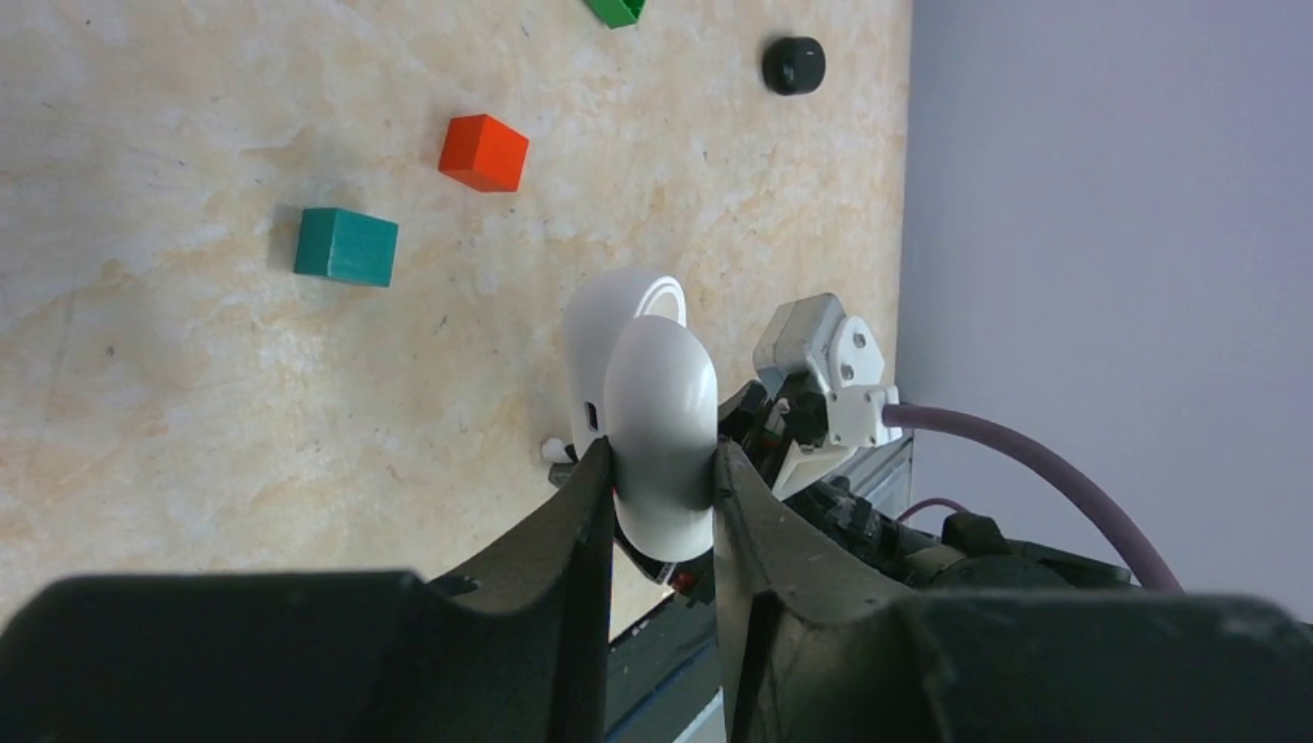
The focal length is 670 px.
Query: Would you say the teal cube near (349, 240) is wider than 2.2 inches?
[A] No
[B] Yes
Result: A
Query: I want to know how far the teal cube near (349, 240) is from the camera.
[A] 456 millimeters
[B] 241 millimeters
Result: B
